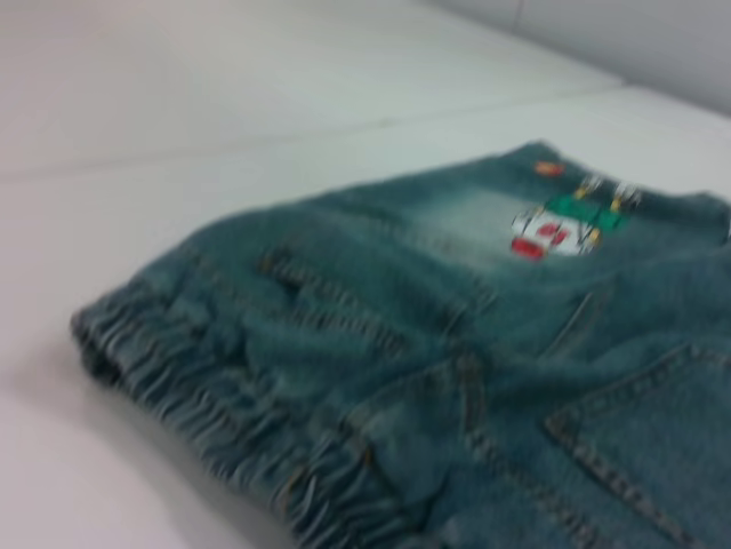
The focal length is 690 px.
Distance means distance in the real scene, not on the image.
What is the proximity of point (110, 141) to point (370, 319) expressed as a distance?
11.39 inches

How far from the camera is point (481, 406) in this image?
1.045 feet

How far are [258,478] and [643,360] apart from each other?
0.712ft

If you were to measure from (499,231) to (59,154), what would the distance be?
0.315m

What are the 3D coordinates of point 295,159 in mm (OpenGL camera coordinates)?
(-51, 96, -561)

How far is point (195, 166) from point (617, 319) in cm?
31.1

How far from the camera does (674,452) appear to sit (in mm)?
330

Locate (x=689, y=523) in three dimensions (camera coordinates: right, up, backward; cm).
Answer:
(14.1, -10.4, -29.9)

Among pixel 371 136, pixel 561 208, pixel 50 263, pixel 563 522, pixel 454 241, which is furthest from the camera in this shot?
pixel 371 136

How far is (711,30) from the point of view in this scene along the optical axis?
914mm

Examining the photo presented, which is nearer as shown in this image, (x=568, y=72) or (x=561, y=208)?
(x=561, y=208)

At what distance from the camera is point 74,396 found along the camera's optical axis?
1.001ft

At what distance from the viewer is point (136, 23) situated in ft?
2.649

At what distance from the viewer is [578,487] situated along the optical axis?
30.2 centimetres

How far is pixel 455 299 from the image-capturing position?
0.395 meters

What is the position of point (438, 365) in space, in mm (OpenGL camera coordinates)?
(37, -41, -325)

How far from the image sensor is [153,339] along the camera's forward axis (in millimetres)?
300

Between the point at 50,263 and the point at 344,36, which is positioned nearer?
the point at 50,263

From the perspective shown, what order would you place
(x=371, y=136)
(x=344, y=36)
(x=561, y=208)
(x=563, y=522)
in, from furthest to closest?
(x=344, y=36) → (x=371, y=136) → (x=561, y=208) → (x=563, y=522)

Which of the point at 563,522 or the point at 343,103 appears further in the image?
the point at 343,103

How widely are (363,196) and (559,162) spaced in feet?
0.674

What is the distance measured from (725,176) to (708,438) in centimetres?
44.6

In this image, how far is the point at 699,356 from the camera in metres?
0.375
